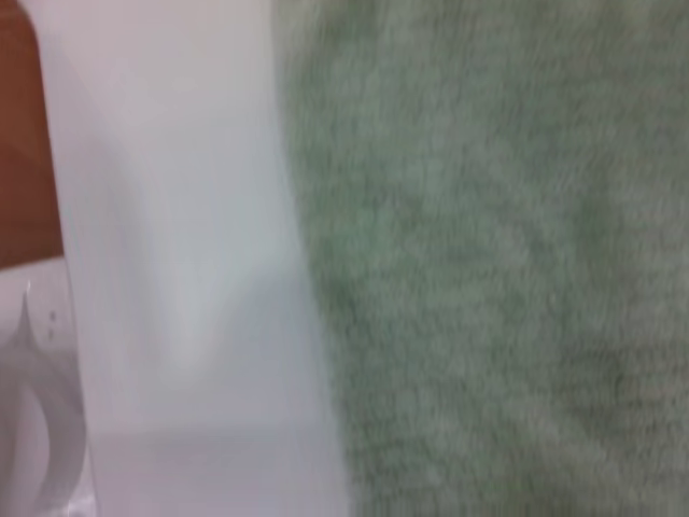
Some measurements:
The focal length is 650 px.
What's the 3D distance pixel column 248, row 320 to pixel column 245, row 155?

about 65 mm

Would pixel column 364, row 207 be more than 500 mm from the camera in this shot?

no

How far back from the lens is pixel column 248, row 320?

about 248 mm

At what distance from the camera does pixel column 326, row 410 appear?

about 242 mm

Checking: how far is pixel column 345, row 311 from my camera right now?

about 244 mm

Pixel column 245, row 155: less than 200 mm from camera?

no

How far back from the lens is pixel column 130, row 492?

about 240 mm

